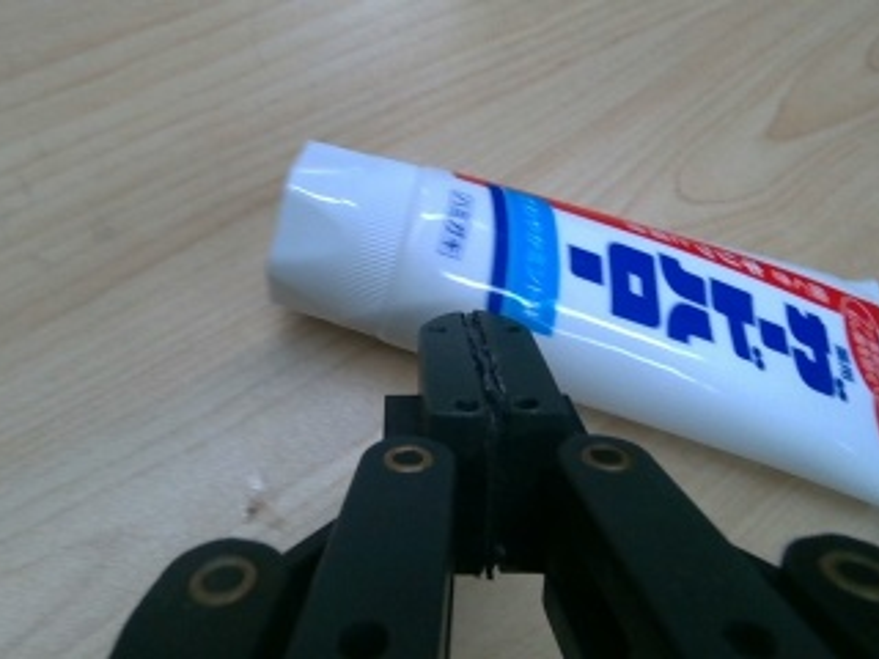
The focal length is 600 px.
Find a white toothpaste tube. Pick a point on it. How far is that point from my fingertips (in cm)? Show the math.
Where the fingertips would meet: at (457, 369), depth ≈ 11.4 cm
White toothpaste tube: at (704, 339), depth ≈ 12.9 cm
Forward = object depth - fingertip depth = 12.9 - 11.4 = 1.5 cm
Right of the fingertips ≈ 5.5 cm
Down from the fingertips ≈ -0.5 cm
Total distance = √(forward² + right² + down²) = √(1.5² + 5.5² + (-0.5)²) = 5.7 cm
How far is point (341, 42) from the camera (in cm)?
18.4
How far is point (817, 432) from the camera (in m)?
0.13
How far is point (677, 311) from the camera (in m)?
0.13
